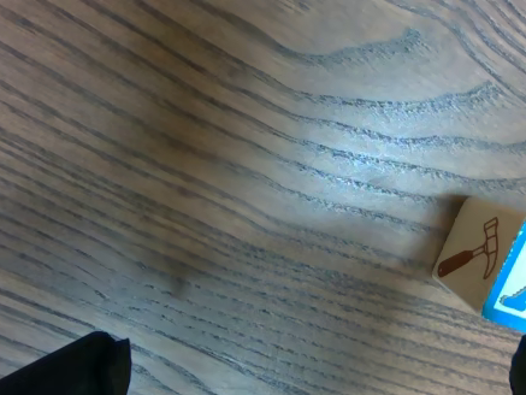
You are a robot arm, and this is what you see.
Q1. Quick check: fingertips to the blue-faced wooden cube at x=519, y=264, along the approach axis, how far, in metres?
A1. 0.018 m

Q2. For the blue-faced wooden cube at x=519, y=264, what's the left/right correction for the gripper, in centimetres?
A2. right by 5.8 cm

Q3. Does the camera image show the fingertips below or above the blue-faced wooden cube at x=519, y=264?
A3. below

